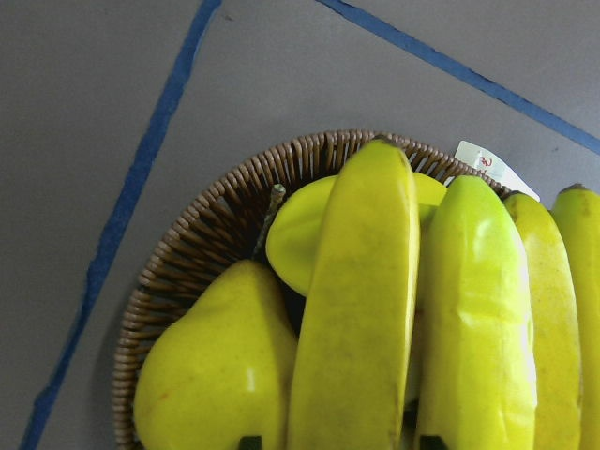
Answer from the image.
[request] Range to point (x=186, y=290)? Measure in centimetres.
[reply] 20.4cm
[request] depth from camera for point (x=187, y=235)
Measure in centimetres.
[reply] 19.1cm
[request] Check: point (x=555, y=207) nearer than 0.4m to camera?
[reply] yes
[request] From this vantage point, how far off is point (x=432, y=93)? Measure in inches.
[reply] 10.7in
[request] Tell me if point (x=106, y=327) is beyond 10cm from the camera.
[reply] yes
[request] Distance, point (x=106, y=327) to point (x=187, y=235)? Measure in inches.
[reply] 2.9in
